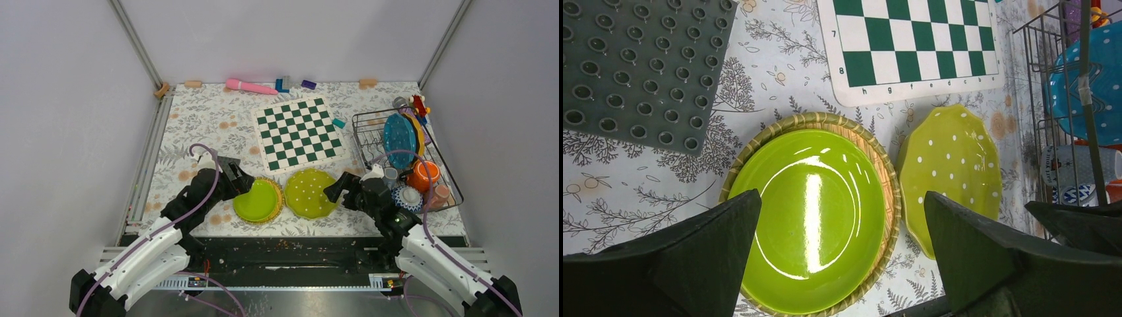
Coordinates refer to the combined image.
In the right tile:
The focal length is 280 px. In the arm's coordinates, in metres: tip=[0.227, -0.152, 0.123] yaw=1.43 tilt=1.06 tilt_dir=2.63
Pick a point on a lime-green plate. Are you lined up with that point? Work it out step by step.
Lime-green plate: pixel (814, 217)
Spot straight below the gripper: (775, 190)
Offset right in the image ≈ 0.037 m
Offset up in the image ≈ -0.024 m
Image right, in the arm's axes = (cos(yaw), sin(yaw)) = (cos(1.43), sin(1.43)) = (0.140, 0.990)
Image up, in the arm's axes = (-sin(yaw), cos(yaw)) = (-0.990, 0.140)
Move = offset right × image right + offset up × image up = 0.037 × (0.140, 0.990) + (-0.024) × (-0.990, 0.140) = (0.029, 0.033) m
New position = tip + move = (0.227, -0.152) + (0.029, 0.033) = (0.256, -0.119) m
Distance to move = √(0.029² + 0.033²) = 0.044 m
Lined up (within 0.02 m)? 0.044 ≥ 0.02, so no
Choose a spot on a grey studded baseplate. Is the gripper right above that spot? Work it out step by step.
Grey studded baseplate: pixel (641, 67)
Spot straight below the gripper: (775, 190)
Offset right in the image ≈ -0.094 m
Offset up in the image ≈ 0.085 m
Image right, in the arm's axes = (cos(yaw), sin(yaw)) = (cos(1.43), sin(1.43)) = (0.140, 0.990)
Image up, in the arm's axes = (-sin(yaw), cos(yaw)) = (-0.990, 0.140)
Move = offset right × image right + offset up × image up = -0.094 × (0.140, 0.990) + 0.085 × (-0.990, 0.140) = (-0.097, -0.081) m
New position = tip + move = (0.227, -0.152) + (-0.097, -0.081) = (0.130, -0.233) m
Distance to move = √((-0.097)² + (-0.081)²) = 0.126 m
Lined up (within 0.02 m)? 0.126 ≥ 0.02, so no
